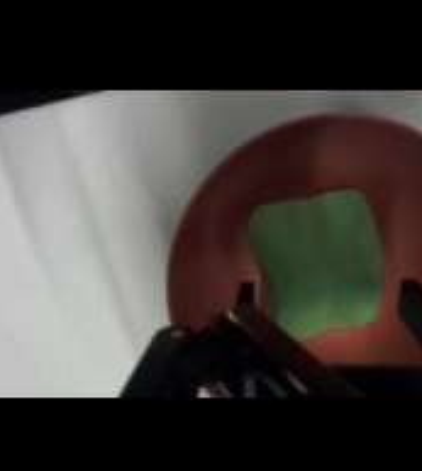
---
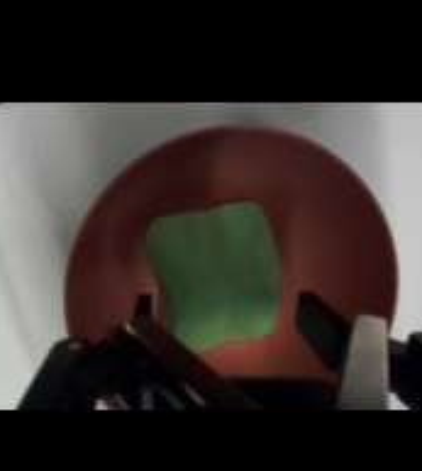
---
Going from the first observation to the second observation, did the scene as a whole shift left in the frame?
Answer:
yes
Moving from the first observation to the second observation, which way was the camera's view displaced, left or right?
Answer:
right
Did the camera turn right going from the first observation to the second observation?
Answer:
yes
